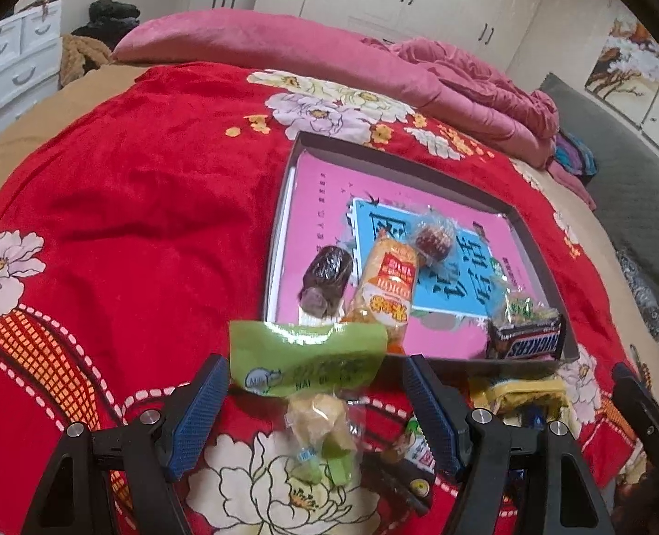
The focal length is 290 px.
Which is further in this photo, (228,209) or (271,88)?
(271,88)

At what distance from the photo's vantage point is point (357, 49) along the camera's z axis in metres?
0.529

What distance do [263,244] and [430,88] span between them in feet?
2.037

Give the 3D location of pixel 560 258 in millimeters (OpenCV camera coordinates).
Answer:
(365, -20, 343)

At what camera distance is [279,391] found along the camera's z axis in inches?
4.96

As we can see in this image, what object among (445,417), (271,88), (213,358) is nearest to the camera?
(445,417)

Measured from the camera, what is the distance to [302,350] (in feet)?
0.415

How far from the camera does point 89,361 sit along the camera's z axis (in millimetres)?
106

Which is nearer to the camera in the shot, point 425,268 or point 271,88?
point 425,268

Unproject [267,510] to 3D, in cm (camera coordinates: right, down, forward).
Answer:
(-2.8, 11.4, 9.6)

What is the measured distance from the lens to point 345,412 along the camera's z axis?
5.08 inches

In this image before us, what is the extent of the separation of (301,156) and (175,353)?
21.8 centimetres

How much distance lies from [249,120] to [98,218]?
0.680 feet

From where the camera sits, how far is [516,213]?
1.063 ft

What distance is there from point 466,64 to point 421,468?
109.1 cm

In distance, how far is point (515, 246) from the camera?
31.0cm

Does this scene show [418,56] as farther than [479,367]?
Yes

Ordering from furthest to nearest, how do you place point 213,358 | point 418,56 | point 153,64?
point 418,56
point 153,64
point 213,358

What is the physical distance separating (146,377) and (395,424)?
141mm

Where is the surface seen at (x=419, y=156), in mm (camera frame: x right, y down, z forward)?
(125, -155, 364)

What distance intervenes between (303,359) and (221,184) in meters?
0.163

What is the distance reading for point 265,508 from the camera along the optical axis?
0.096 metres

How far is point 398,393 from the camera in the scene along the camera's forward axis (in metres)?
0.160
